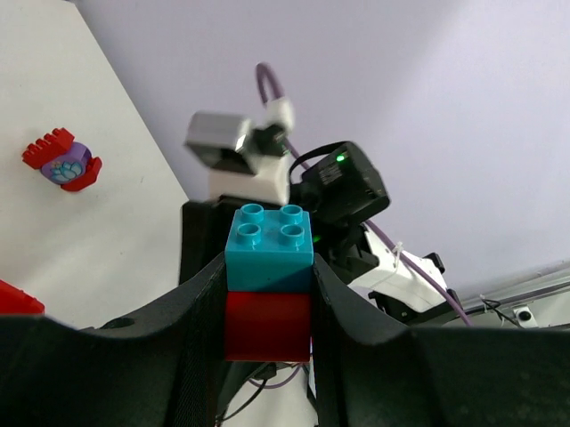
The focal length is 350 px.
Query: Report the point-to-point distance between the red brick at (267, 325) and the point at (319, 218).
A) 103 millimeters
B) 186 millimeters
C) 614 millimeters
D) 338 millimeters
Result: B
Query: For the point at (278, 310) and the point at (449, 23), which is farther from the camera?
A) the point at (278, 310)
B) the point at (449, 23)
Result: B
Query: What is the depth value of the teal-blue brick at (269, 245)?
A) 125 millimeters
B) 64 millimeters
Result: A
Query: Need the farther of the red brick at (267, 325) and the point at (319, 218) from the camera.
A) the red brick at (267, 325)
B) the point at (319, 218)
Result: B
